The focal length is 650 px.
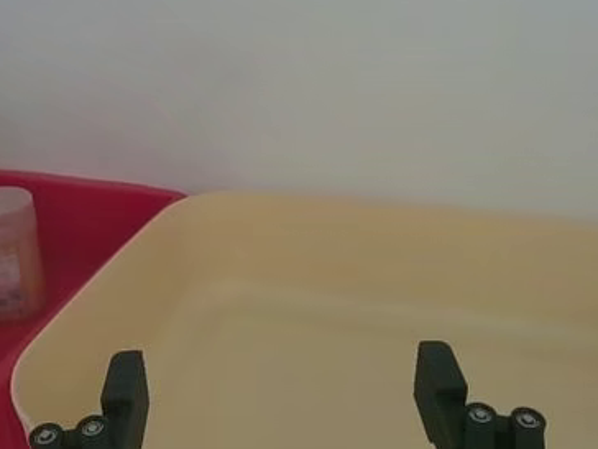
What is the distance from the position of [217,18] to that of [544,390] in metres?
0.282

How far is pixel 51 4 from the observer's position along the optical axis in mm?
413

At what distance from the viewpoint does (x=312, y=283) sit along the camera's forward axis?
0.422m

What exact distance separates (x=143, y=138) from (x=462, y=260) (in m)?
0.222

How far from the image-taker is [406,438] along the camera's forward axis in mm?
327

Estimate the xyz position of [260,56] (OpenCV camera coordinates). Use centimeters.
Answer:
(-2.4, -10.1, 39.1)

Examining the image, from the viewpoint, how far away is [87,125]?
0.444m

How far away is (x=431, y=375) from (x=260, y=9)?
0.280m

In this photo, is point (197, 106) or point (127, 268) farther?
point (197, 106)

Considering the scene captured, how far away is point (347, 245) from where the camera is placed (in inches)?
15.94

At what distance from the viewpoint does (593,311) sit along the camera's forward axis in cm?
37.7

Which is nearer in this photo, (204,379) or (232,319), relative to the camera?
(204,379)

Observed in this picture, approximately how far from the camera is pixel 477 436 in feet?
0.485

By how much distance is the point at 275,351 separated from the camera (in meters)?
0.392

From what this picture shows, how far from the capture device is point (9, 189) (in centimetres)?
40.9

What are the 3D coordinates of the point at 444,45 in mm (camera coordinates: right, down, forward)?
(82, -101, 372)

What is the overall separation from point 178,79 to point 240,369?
0.186m

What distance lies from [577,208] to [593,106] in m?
0.063

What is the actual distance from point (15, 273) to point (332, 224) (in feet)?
0.667

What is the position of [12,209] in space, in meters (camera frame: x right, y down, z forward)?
(-0.176, -0.009, 0.385)
